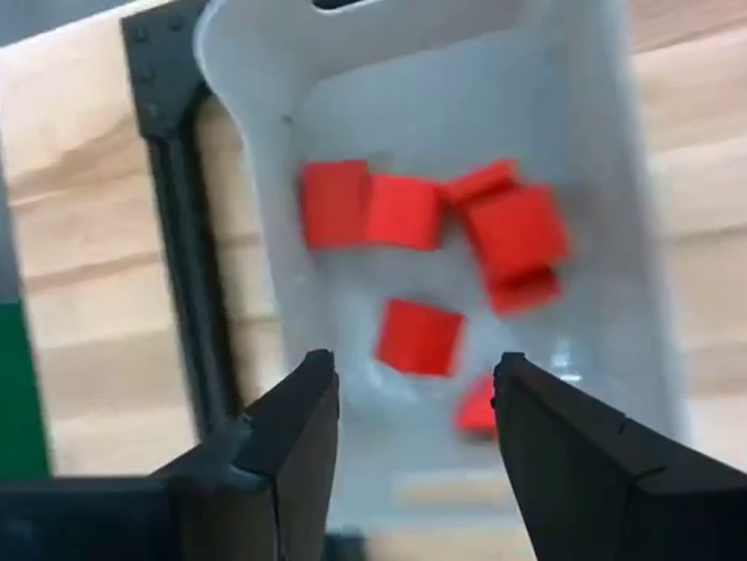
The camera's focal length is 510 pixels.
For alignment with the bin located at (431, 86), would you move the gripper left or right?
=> right
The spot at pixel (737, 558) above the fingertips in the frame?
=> no
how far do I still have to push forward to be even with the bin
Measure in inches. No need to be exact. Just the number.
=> 6
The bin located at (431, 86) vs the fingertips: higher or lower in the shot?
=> higher
